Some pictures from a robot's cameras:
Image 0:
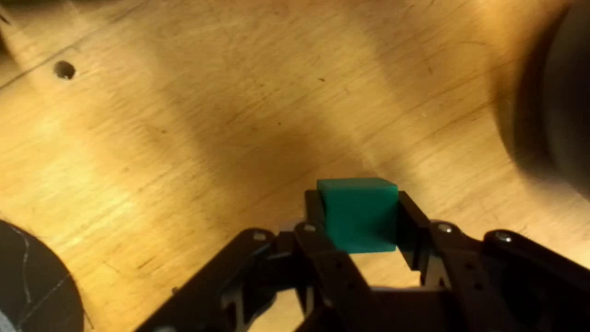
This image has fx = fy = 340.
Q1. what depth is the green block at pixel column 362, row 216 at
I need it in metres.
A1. 0.153

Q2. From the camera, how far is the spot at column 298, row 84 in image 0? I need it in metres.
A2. 0.188

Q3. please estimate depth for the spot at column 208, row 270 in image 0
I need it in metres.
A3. 0.101

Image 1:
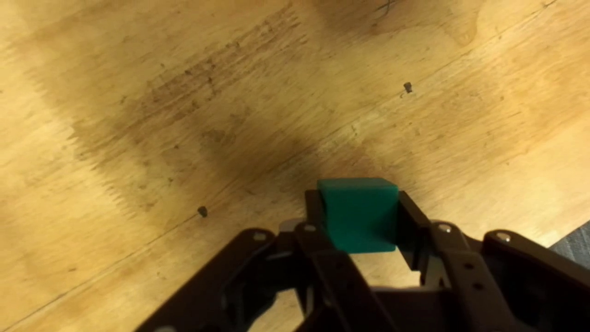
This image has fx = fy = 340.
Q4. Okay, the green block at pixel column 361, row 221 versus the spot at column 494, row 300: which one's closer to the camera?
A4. spot at column 494, row 300

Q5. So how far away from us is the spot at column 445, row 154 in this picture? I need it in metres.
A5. 0.212

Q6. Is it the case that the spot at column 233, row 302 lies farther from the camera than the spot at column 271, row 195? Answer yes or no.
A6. No

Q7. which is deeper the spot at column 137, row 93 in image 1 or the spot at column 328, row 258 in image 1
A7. spot at column 137, row 93 in image 1

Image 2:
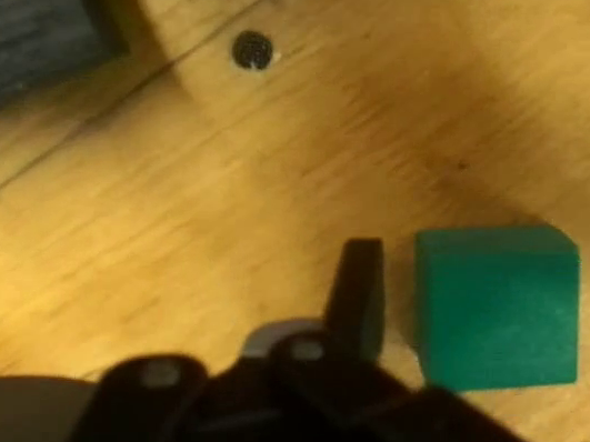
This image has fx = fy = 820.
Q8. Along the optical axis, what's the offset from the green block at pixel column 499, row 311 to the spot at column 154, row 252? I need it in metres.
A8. 0.027

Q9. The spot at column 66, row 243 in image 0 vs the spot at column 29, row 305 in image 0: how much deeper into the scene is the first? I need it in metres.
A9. 0.031

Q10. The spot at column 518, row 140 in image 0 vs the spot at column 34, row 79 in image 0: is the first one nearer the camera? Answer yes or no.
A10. No

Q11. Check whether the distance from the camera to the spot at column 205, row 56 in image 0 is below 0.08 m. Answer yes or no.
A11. No

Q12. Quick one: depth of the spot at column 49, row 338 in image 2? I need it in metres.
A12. 0.206

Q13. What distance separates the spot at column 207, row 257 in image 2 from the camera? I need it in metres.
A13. 0.199

